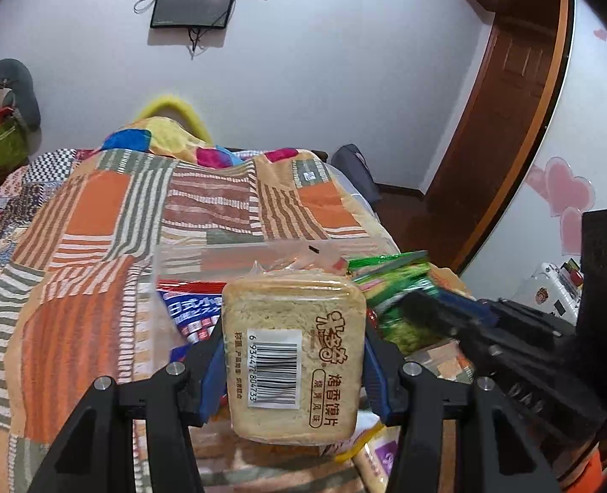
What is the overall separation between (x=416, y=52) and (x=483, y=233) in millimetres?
1291

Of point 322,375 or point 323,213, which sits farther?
point 323,213

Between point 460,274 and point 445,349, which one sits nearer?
point 445,349

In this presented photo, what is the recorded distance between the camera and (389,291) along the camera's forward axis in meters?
0.16

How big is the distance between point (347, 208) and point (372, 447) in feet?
1.75

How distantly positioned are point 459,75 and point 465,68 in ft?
0.33

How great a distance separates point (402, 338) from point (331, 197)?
524 mm

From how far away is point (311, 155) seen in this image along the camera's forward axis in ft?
2.33

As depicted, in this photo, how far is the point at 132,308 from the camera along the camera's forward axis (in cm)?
23.3

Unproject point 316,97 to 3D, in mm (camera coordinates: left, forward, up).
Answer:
(-83, 1395, 900)

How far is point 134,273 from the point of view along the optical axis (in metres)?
0.27

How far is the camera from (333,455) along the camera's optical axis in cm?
16.1

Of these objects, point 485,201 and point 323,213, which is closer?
point 323,213

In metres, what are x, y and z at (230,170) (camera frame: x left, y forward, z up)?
(0.179, 0.614, 0.191)

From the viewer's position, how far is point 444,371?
0.814 feet

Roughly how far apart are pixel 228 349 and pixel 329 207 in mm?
548

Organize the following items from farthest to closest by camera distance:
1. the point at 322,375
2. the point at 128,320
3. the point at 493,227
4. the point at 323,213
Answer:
the point at 493,227 → the point at 323,213 → the point at 128,320 → the point at 322,375

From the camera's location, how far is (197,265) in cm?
21.1

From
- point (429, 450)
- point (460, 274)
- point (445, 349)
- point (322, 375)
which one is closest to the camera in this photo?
point (429, 450)

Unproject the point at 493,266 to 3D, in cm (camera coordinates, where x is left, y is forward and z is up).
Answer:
(-92.2, 101.7, -9.0)

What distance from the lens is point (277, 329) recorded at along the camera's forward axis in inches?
3.53

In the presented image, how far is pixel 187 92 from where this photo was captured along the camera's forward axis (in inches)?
44.10

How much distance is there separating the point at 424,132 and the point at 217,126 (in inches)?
61.57
